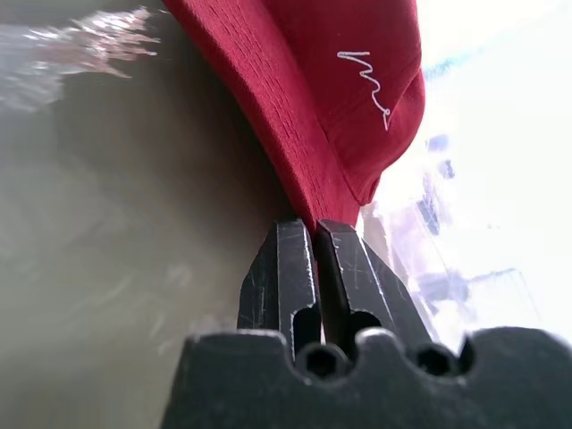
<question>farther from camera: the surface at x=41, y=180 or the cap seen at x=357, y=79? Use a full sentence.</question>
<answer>Of the pair the surface at x=41, y=180 and the cap seen at x=357, y=79, the one farther out is the cap seen at x=357, y=79.</answer>
